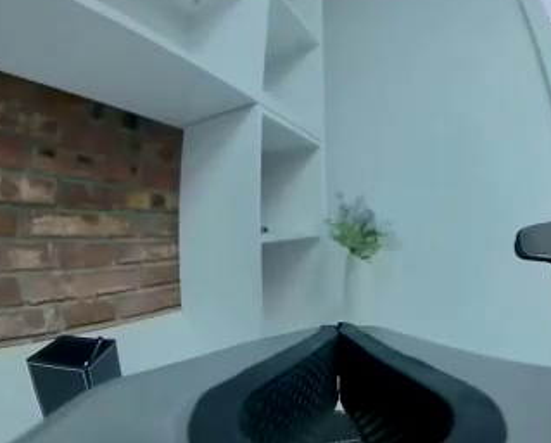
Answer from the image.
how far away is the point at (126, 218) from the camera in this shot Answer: It's about 56.1 cm away.
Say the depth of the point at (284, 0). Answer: It's 51.7 cm away.
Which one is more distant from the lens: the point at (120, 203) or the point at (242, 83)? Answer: The farther one is the point at (120, 203).
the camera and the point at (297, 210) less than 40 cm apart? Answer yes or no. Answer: no
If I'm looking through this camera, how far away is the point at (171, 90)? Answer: Depth: 41.9 cm.
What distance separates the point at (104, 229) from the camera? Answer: That's 51.9 cm.
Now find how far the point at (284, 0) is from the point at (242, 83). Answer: About 32.1 cm.
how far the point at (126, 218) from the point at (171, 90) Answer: It's about 29.9 cm.
